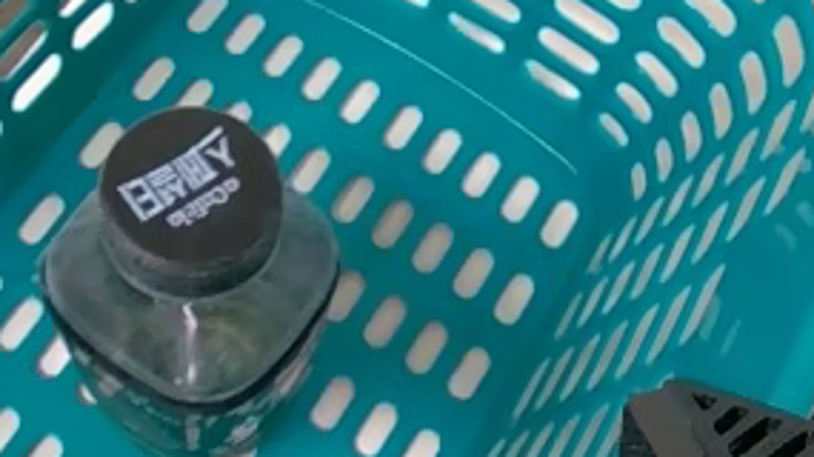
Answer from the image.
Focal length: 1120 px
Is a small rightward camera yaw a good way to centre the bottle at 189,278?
no
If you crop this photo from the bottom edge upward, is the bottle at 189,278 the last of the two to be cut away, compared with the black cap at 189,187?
no
